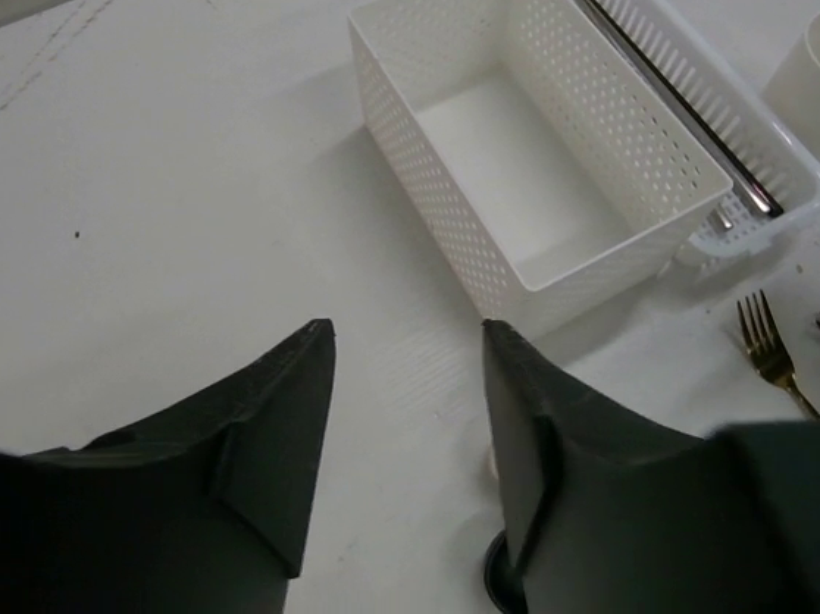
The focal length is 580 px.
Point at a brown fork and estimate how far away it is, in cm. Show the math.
Location: (769, 356)
Edges: (757, 371), (789, 356)
Size in the image = sqrt((789 - 757)^2 + (371 - 356)^2) = 35 px
Actual size: about 2.2 cm
Depth = focal length * actual size / size in the image = 580 * 2.2 / 35 = 36.5 cm
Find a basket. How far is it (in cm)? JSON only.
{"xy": [557, 184], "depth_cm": 39.0}
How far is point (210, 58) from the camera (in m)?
0.442
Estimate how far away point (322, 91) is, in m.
0.427
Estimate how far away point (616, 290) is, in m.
0.347
